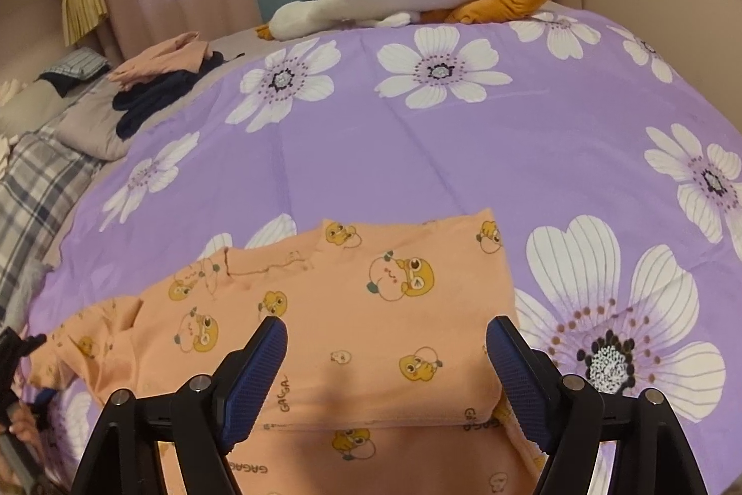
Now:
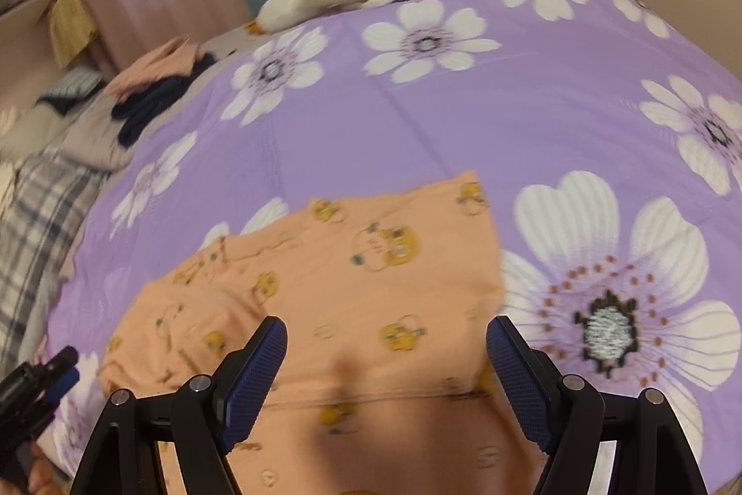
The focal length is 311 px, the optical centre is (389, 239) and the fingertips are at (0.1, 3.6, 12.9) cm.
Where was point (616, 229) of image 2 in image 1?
[618, 274]
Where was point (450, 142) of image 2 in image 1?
[464, 177]
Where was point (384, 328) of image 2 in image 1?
[402, 359]
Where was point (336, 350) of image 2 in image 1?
[352, 376]
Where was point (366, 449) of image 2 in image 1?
[379, 474]
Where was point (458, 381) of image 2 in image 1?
[474, 412]
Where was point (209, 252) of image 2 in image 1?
[211, 262]
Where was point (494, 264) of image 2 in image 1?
[509, 303]
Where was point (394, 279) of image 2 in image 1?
[411, 310]
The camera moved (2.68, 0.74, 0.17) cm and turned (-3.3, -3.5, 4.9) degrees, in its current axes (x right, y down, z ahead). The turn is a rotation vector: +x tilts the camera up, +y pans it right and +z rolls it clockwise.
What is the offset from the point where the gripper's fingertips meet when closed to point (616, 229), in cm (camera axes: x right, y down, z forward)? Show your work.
Same point in image 1: (618, 274)
Lens distortion: too large to triangulate
Depth by eye ≈ 18.0 cm
Right of the camera ≈ 16.3 cm
Down from the camera ≈ -0.7 cm
Offset = (right, down, depth) − fingertips = (16.3, -0.7, 18.0) − (0.1, 3.6, 12.9) = (16.2, -4.3, 5.1) cm
Would closing now pinch that exact spot? no
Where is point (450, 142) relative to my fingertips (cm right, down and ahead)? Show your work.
Same point in image 1: (464, 177)
Lens distortion: small
Corrected for the turn = (464, 177) rotated by (3.3, 3.5, -4.9) degrees = (479, 150)
Shift in x = 479 − 450 = 29 px
Pixels from centre = 479 − 389 = 90 px
Depth = (focal length × move right − pixels from centre × move ahead) ÷ shift = (311 × 2.68 − 90 × 0.17) ÷ 29 = (833.48 − 15.3) ÷ 29 = 818.18 ÷ 29 = 28.2 cm
Right of the camera ≈ 5.8 cm
Down from the camera ≈ -9.2 cm
Offset = (right, down, depth) − fingertips = (5.8, -9.2, 28.2) − (0.1, 3.6, 12.9) = (5.7, -12.8, 15.3) cm
Would closing now pinch that exact spot? no
